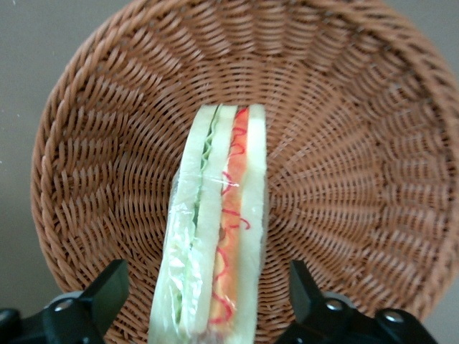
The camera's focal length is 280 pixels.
The displacement from the fingertips to the sandwich @ (219,236) in the end-effector frame is 0.6 cm right, 2.4 cm up and 1.8 cm back.
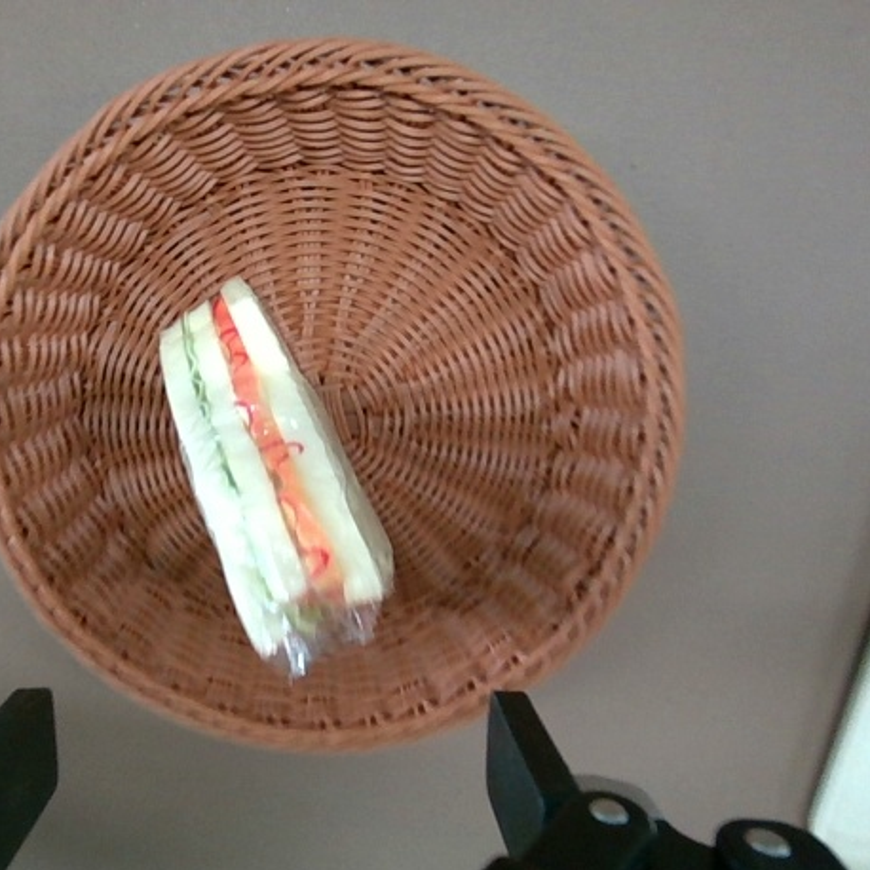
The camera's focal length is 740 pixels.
The displacement from the fingertips to the basket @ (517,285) in the end-effector frame is 9.6 cm right, 10.4 cm up and 18.6 cm forward.
